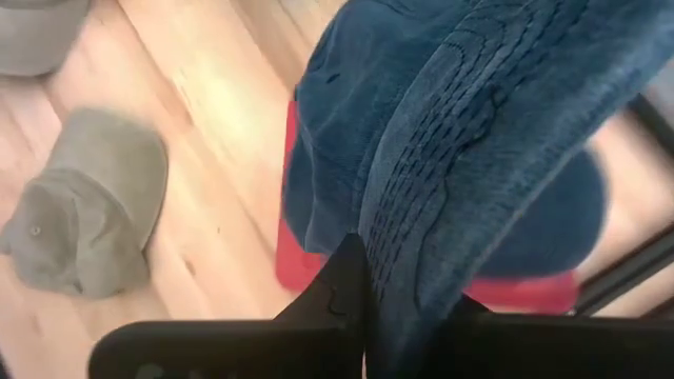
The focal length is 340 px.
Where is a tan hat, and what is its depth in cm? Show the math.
Pixel: (80, 224)
Endpoints: (66, 292), (102, 111)
Size in the image = sqrt((102 - 66)^2 + (292 - 111)^2) = 185 px
Real size: about 20.4 cm
Distance from the camera = focal length * real size / size in the image = 340 * 20.4 / 185 = 37.5 cm
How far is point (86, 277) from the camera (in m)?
0.338
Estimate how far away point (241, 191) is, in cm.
38.6
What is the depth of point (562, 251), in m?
0.275
